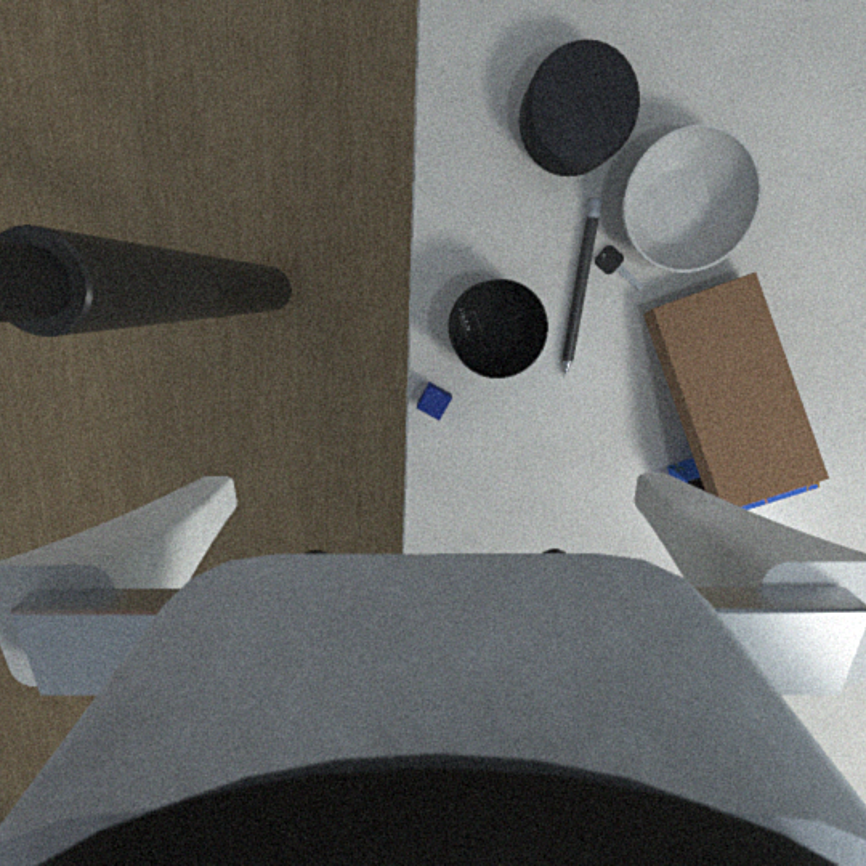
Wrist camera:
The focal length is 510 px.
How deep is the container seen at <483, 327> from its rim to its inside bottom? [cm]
~4.2 centimeters.

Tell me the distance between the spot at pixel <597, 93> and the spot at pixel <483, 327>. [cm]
~18.8 centimeters.

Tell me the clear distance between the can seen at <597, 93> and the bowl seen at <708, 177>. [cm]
~1.6 centimeters.

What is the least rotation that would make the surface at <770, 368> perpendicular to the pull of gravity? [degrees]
~15 deg.

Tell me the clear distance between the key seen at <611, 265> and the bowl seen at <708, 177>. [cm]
~1.5 centimeters.

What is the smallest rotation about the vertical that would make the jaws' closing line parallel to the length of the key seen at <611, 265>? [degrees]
~39 deg.

